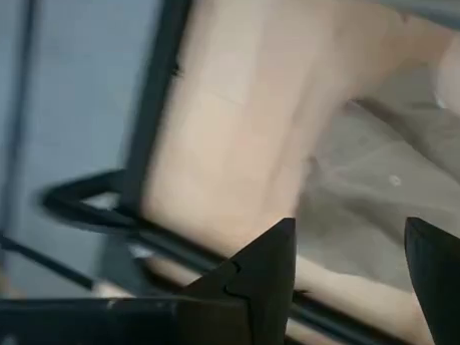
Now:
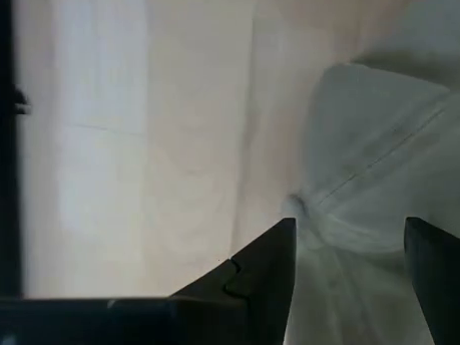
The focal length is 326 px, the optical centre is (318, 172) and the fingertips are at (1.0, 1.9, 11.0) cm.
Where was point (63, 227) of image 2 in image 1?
[185, 146]
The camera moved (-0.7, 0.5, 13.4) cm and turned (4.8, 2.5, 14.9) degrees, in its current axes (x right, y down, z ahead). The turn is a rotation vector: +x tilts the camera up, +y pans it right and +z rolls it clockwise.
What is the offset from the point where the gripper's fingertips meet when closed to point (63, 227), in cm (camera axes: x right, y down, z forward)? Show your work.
Same point in image 1: (185, 146)
Lens distortion: small
Without the rotation = (185, 146) rotated by (-4.8, -2.5, -14.9) degrees = (169, 210)
Disparity in x = 169 − 63 = 106 px
Pixels from centre = 169 − 318 = -149 px
Depth = (focal length × move right − pixels from centre × move ahead) / disparity = (326 × (-0.7) − (-149) × 13.4) / 106 = (-228.2 − (-1996.6)) / 106 = 1768.4 / 106 = 16.7 cm
Right of the camera ≈ -13.3 cm
Down from the camera ≈ 2.9 cm
From the fingertips = (right, down, depth) − fingertips = (-13.3, 2.9, 16.7) − (1.0, 1.9, 11.0) = (-14.3, 1.0, 5.7) cm
Is that point where the fingertips would close? no
